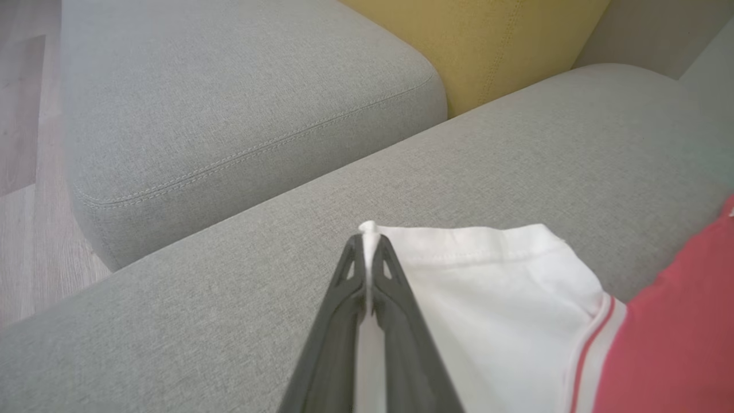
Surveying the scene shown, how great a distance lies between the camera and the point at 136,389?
0.504 feet

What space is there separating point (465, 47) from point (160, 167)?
0.479m

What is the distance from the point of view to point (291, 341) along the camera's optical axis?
0.169 metres

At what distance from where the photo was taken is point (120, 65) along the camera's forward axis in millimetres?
387

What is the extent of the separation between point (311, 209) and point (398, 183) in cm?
8.2

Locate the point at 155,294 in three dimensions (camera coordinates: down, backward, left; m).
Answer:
(0.054, -0.196, 0.152)

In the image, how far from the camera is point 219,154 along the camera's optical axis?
12.69 inches

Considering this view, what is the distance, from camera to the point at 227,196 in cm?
33.2

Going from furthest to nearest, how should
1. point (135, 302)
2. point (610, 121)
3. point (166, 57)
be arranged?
point (166, 57) → point (610, 121) → point (135, 302)

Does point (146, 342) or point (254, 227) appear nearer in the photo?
point (146, 342)

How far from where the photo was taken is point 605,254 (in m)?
0.202

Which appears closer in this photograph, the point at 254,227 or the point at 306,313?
the point at 306,313

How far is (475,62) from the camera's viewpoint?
0.464 meters

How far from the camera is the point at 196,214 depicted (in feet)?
1.053

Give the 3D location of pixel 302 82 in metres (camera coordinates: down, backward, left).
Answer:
(-0.186, -0.379, 0.088)

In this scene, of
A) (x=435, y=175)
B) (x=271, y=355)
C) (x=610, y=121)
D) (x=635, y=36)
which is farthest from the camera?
(x=635, y=36)

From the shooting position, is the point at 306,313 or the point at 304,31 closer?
the point at 306,313

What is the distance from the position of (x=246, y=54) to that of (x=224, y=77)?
0.195 ft

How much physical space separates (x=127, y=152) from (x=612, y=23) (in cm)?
83.1

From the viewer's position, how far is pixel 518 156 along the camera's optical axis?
0.274m

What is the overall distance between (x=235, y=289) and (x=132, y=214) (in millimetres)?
198

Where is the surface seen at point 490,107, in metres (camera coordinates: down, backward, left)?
(-0.144, -0.358, -0.159)

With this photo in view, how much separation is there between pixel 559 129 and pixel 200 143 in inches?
16.01
